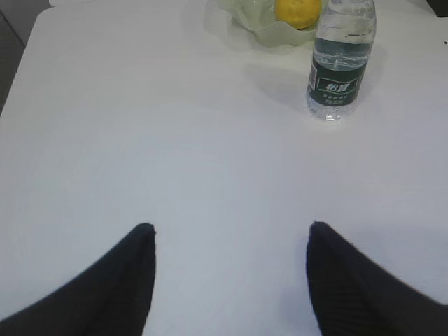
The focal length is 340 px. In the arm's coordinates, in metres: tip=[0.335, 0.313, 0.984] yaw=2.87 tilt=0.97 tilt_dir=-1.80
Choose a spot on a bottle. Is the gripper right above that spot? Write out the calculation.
Bottle: at (347, 21)
Where the gripper would land: (242, 335)
Gap right in the picture ≈ 0.104 m
Gap up in the picture ≈ 0.244 m
Picture right, in the arm's axes = (cos(yaw), sin(yaw)) = (cos(2.87), sin(2.87)) = (-0.963, 0.268)
Picture up, in the arm's axes = (-sin(yaw), cos(yaw)) = (-0.268, -0.963)
Move = gap right × picture right + gap up × picture up = 0.104 × (-0.963, 0.268) + 0.244 × (-0.268, -0.963) = (-0.166, -0.207) m
Goal = tip + move = (0.335, 0.313) + (-0.166, -0.207) = (0.169, 0.106) m
Distance to move = √((-0.166)² + (-0.207)²) = 0.265 m
Lined up (within 0.02 m)? 0.265 ≥ 0.02, so no
